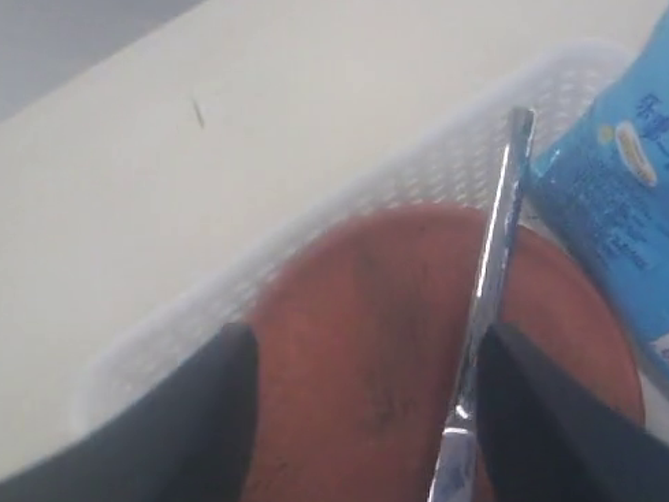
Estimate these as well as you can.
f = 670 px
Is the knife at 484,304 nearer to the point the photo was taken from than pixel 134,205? Yes.
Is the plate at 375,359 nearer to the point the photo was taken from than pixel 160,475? No.
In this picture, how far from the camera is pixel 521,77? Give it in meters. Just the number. 0.232
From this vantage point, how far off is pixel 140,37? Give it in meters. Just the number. 0.400
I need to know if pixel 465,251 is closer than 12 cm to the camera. No.
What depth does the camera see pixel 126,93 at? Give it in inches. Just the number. 15.0
